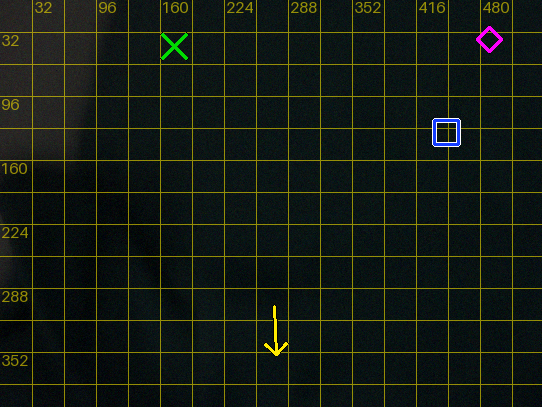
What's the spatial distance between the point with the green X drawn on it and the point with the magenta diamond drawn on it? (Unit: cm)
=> 23.3
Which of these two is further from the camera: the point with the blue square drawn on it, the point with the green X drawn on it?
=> point with the green X drawn on it
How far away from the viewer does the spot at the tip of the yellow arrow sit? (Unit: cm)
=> 39.4
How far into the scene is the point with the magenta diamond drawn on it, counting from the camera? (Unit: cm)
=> 35.0
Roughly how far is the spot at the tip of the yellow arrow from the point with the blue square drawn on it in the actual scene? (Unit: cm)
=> 12.2
